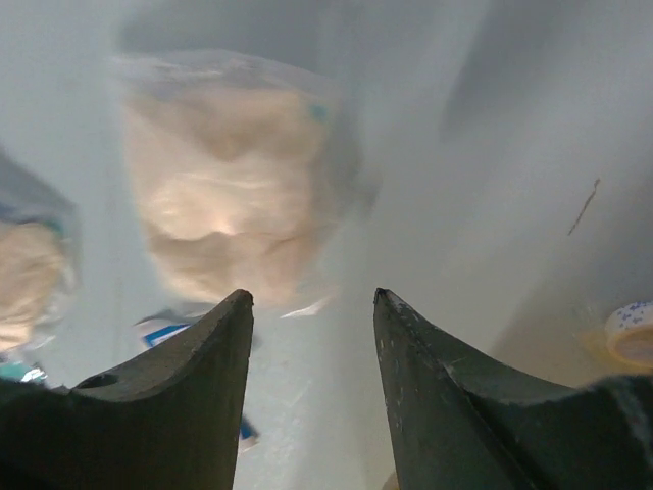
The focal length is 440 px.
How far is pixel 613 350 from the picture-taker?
7.87 inches

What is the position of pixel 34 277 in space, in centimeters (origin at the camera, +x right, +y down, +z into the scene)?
(-13.8, 1.5, 20.1)

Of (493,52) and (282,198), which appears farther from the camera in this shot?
(282,198)

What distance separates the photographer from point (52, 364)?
0.24 m

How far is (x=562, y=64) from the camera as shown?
0.17 m

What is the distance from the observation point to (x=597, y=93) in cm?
16.9

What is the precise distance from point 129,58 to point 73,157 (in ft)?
0.17

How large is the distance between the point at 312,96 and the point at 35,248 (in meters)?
0.14

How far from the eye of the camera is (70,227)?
204 mm

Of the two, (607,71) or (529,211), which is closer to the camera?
(607,71)

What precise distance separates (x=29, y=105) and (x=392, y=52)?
154 millimetres

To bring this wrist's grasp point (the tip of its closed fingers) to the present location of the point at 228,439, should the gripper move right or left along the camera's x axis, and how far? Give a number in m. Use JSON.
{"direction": "left", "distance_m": 0.019}

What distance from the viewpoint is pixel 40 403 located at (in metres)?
0.04

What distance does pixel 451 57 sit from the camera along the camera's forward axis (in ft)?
0.55

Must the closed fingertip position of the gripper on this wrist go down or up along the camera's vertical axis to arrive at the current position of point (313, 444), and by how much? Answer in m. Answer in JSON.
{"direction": "down", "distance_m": 0.095}

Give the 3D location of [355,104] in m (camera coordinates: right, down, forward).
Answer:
(0.011, -0.056, 0.176)

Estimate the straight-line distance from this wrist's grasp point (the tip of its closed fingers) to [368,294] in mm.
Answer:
64

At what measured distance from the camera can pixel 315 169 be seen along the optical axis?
0.19 m

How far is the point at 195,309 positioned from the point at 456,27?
0.17m

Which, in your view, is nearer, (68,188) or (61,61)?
(61,61)

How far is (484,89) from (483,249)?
67 millimetres

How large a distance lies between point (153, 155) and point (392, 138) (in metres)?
0.10

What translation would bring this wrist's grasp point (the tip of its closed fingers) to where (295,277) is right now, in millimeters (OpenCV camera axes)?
(-10, -3, 57)

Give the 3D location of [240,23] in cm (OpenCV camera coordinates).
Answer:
(-3.3, -8.5, 16.7)

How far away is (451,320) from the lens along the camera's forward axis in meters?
0.21
